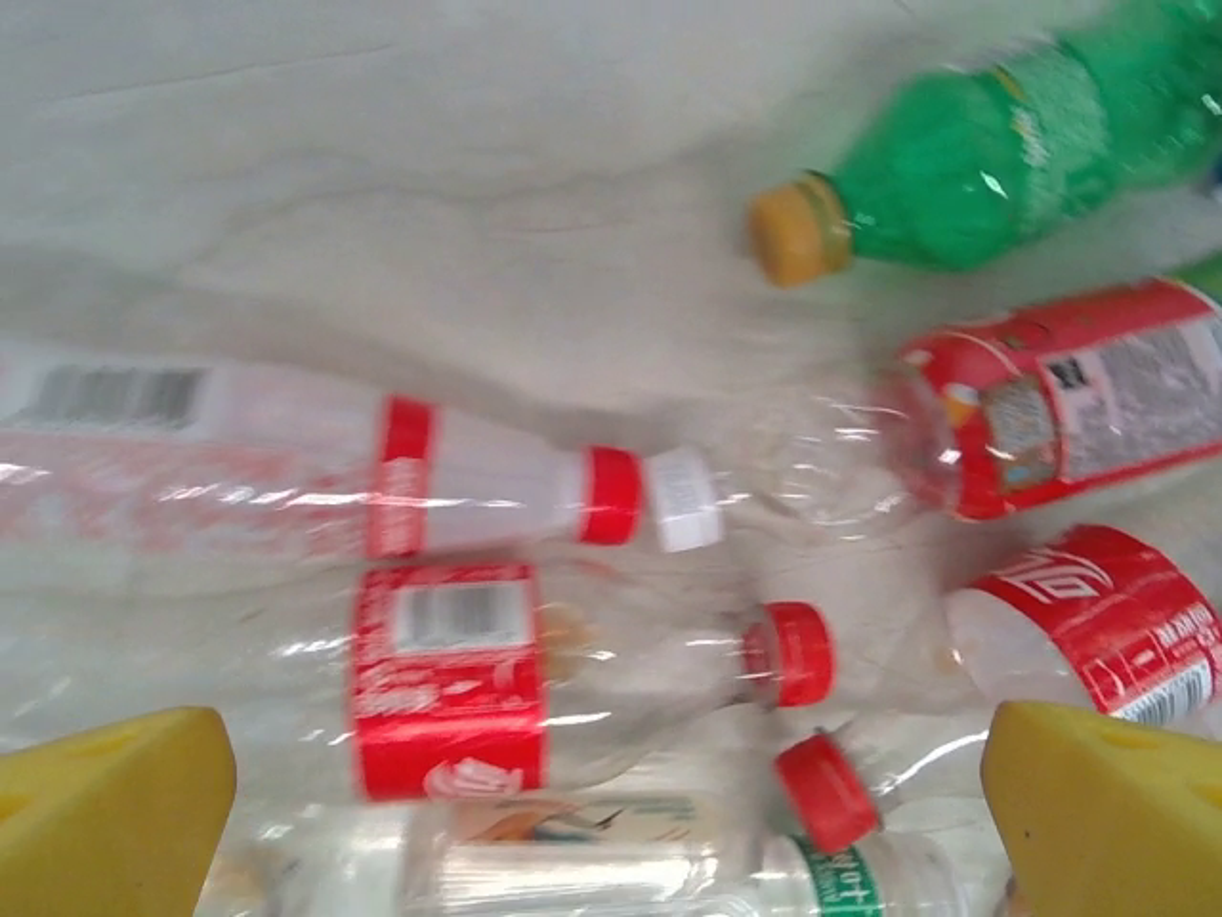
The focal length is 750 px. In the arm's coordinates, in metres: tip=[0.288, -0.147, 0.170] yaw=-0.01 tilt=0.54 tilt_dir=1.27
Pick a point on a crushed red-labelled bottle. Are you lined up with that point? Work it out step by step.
Crushed red-labelled bottle: pixel (485, 679)
Spot straight below the gripper: (539, 627)
Gap right in the picture ≈ -0.013 m
Gap up in the picture ≈ -0.011 m
Picture right, in the arm's axes = (cos(yaw), sin(yaw)) = (cos(-0.01), sin(-0.01)) = (1.000, -0.010)
Picture up, in the arm's axes = (-sin(yaw), cos(yaw)) = (0.010, 1.000)
Move = gap right · picture right + gap up · picture up = -0.013 · (1.000, -0.010) + (-0.011) · (0.010, 1.000) = (-0.013, -0.011) m
Target = tip + move = (0.288, -0.147) + (-0.013, -0.011) = (0.275, -0.158) m
Length of the move = √((-0.013)² + (-0.011)²) = 0.017 m
Lined up (within 0.02 m)? 0.017 < 0.02, so yes
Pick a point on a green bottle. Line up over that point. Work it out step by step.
Green bottle: pixel (978, 161)
Spot straight below the gripper: (539, 627)
Gap right in the picture ≈ 0.122 m
Gap up in the picture ≈ 0.124 m
Picture right, in the arm's axes = (cos(yaw), sin(yaw)) = (cos(-0.01), sin(-0.01)) = (1.000, -0.010)
Picture up, in the arm's axes = (-sin(yaw), cos(yaw)) = (0.010, 1.000)
Move = gap right · picture right + gap up · picture up = 0.122 · (1.000, -0.010) + 0.124 · (0.010, 1.000) = (0.123, 0.123) m
Target = tip + move = (0.288, -0.147) + (0.123, 0.123) = (0.411, -0.024) m
Length of the move = √(0.123² + 0.123²) = 0.174 m
Already lined up (within 0.02 m)? 0.174 ≥ 0.02, so no
